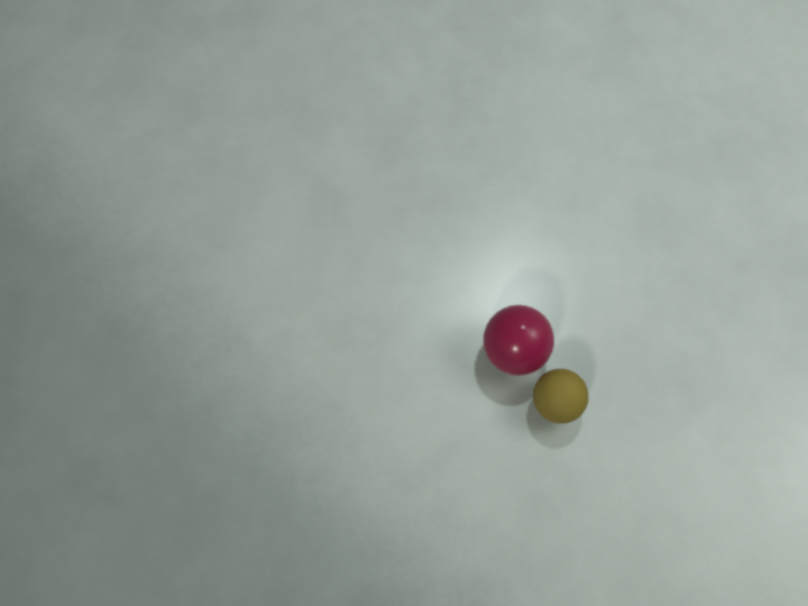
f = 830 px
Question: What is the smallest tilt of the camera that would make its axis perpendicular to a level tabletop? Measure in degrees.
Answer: 23

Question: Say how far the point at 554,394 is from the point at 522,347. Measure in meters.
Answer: 0.044

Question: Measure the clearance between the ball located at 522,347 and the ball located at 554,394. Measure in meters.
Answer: 0.005

